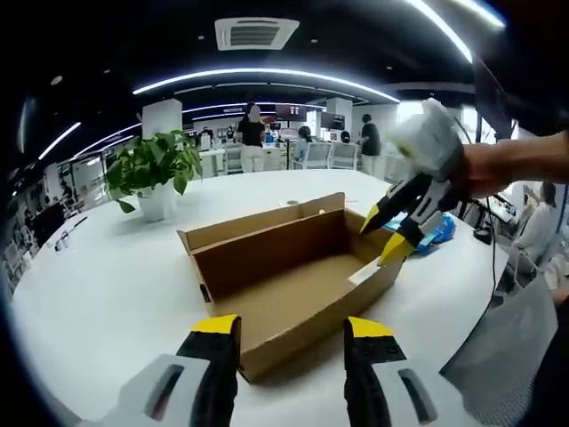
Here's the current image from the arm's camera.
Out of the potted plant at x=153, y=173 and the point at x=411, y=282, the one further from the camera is the potted plant at x=153, y=173.
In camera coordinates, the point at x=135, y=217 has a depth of 0.54 meters.
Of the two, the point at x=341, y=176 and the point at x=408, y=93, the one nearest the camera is the point at x=341, y=176.
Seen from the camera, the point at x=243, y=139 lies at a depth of 2.46 meters.
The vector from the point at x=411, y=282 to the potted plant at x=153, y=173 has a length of 0.69 meters.
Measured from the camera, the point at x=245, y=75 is 3.13 meters away.
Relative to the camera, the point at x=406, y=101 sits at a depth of 3.23 meters.
